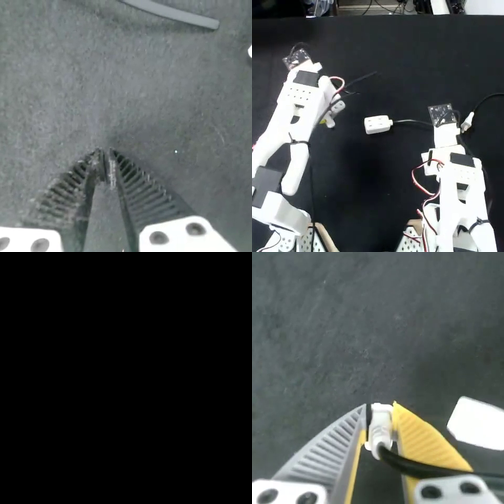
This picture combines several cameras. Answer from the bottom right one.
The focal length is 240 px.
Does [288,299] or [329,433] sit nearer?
[329,433]

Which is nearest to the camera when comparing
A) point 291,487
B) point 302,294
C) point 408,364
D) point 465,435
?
point 291,487

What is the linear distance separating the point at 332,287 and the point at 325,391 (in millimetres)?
75

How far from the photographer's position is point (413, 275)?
0.159 metres

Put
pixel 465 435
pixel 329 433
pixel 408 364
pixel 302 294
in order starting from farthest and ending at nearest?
pixel 465 435 → pixel 408 364 → pixel 302 294 → pixel 329 433

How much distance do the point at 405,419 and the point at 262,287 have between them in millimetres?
122

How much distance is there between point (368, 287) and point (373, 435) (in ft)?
0.324

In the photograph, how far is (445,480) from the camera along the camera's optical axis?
76 mm

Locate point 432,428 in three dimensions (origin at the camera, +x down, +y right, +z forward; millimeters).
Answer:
(23, 25, 109)

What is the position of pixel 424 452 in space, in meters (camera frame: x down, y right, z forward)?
(0.030, 0.019, 0.096)

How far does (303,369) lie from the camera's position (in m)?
0.175

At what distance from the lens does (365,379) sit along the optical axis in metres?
0.181

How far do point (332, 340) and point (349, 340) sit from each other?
0.037 ft

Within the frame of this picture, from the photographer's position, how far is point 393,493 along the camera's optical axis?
0.729ft

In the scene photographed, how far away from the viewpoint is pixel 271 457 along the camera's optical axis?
19.8cm

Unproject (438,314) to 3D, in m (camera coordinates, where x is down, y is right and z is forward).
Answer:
(-0.046, 0.043, 0.169)

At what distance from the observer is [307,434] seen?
7.62 inches

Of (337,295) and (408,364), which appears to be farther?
(408,364)

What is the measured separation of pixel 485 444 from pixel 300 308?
18.6 centimetres

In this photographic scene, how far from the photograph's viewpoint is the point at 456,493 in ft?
0.233

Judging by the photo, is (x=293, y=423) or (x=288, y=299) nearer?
(x=288, y=299)

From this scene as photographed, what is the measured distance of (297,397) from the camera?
182mm

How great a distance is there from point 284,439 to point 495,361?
0.585ft
